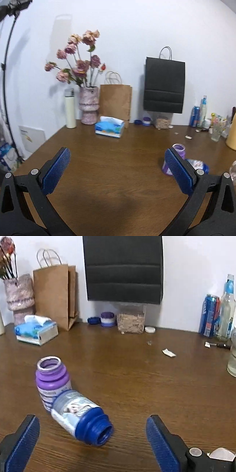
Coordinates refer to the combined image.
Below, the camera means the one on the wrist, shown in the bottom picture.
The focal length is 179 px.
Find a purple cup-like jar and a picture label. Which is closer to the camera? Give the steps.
Purple cup-like jar: at (54, 381), depth ≈ 29.6 cm
Picture label: at (79, 413), depth ≈ 25.5 cm
Depths: 25.5 < 29.6
Closer to the camera: picture label
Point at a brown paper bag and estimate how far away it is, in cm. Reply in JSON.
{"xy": [56, 294], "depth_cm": 64.5}
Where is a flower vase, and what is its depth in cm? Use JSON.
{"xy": [19, 297], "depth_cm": 66.8}
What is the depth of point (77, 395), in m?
0.29
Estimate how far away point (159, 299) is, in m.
0.49
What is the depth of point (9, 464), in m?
0.07
